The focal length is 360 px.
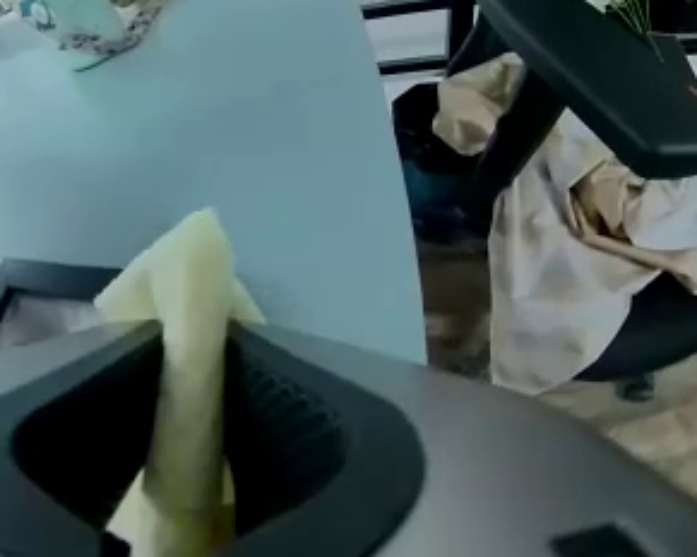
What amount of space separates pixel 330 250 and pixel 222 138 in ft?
0.289

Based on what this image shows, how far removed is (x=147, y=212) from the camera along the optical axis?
0.153 m

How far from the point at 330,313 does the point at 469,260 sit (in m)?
0.887

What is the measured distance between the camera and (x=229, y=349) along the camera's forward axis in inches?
4.02

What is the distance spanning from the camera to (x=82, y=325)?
0.401 ft

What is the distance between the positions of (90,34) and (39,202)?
0.155 meters

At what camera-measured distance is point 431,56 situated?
0.894m

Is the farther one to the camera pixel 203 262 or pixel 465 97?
pixel 465 97

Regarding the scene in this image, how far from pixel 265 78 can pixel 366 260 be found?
5.19 inches

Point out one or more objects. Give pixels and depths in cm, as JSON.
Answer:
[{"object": "yellow cloth", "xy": [183, 334], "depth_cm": 9.8}]

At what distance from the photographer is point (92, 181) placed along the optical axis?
0.162 metres

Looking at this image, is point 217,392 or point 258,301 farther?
point 258,301

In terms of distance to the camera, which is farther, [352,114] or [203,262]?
[352,114]

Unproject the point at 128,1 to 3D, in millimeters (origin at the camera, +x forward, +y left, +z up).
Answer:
(232, 199, 267)

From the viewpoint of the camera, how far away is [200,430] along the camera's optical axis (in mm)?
98

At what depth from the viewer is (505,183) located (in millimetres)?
456

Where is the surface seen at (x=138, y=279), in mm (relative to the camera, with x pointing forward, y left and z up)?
(102, 63, -4)

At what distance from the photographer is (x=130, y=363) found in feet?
0.266
